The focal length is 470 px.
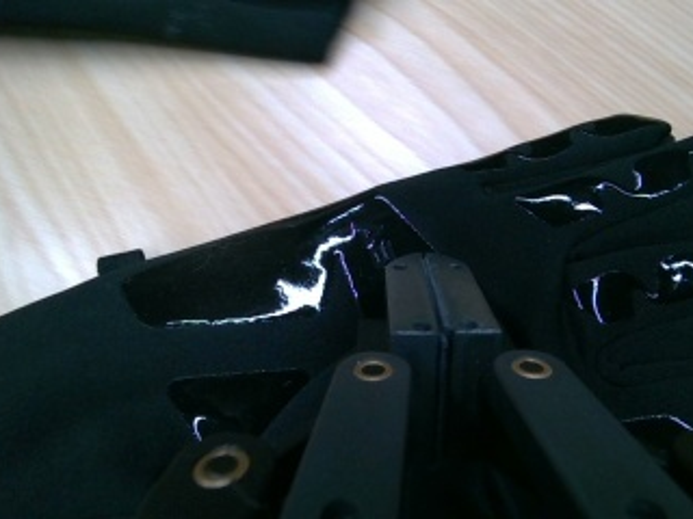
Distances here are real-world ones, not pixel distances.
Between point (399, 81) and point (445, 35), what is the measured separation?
0.024m

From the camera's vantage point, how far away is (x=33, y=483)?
0.304ft

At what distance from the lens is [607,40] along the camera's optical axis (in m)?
0.145

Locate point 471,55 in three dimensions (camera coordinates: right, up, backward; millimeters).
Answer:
(40, 65, -147)

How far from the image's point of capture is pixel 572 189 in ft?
0.356

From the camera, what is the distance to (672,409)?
0.086 meters

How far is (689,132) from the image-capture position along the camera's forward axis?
0.428 feet

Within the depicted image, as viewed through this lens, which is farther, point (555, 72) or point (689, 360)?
point (555, 72)

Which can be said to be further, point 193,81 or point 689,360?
point 193,81

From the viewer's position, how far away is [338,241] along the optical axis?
10.7cm

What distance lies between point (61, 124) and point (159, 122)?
1.18 inches

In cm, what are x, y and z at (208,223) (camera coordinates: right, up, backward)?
(-3.8, 1.0, -13.4)

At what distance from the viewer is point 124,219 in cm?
13.6

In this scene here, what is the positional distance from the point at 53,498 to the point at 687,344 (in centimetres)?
12.7

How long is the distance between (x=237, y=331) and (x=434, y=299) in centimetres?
4.3

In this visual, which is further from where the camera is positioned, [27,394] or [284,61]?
[284,61]

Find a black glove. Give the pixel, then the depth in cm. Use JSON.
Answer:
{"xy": [598, 269], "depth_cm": 9.7}

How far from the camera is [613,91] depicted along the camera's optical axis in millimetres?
138
